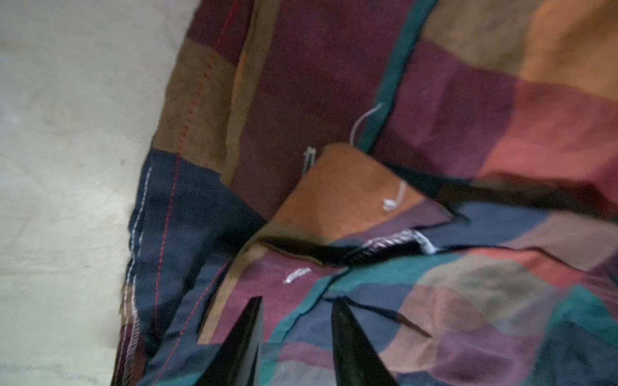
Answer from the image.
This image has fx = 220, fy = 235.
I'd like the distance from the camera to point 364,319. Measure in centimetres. 13.0 cm
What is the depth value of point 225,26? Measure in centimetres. 7.4 cm
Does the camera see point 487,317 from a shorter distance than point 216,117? nope
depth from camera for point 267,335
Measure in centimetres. 12.5 cm
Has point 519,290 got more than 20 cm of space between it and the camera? nope
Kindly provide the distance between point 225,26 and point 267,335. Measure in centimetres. 14.2 cm
